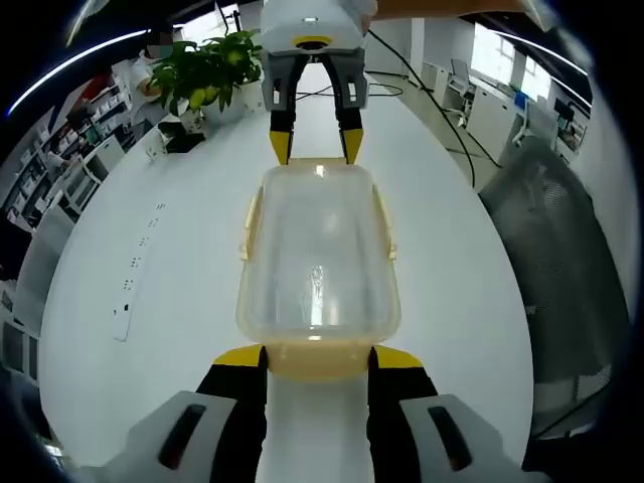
Input: Which one is more in the foreground, the white table at (151, 252) or the spot at pixel (429, 291)?
Output: spot at pixel (429, 291)
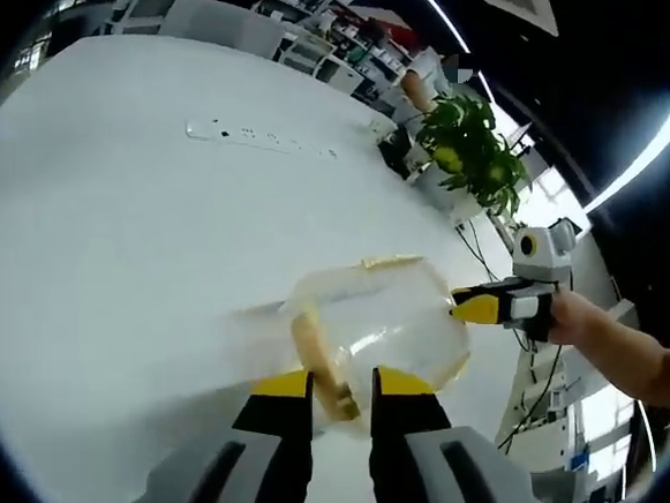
Input: Which one is more in the foreground, the white table at (151, 239) or the spot at pixel (208, 216)?
Output: white table at (151, 239)
